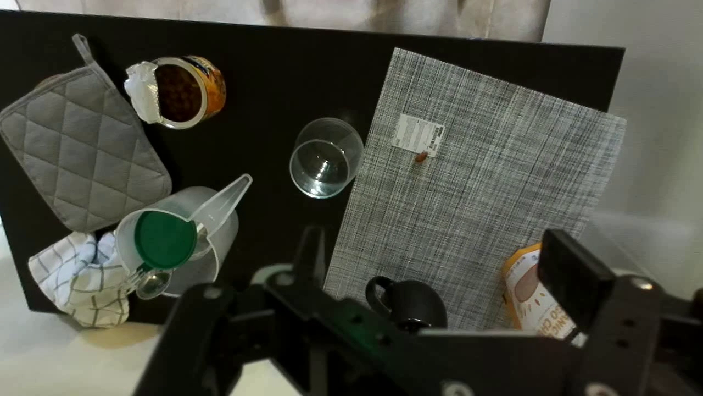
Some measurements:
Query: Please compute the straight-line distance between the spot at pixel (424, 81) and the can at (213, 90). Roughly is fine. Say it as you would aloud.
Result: Two hundred sixty-nine millimetres.
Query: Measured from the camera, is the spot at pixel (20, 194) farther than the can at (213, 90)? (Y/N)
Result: Y.
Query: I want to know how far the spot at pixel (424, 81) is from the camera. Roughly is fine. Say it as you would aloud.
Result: Five hundred sixteen millimetres.
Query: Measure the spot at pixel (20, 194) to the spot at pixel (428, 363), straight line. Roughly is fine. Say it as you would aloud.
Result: Eight hundred thirteen millimetres.
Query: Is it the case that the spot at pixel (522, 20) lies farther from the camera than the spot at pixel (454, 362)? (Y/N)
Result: Y.
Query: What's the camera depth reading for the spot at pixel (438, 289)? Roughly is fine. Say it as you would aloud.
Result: Six hundred thirty-five millimetres.
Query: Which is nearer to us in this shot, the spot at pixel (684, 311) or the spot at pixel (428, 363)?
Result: The spot at pixel (428, 363).
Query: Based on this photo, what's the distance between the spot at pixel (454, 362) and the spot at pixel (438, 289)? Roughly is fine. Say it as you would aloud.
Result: Five hundred seventy-seven millimetres.
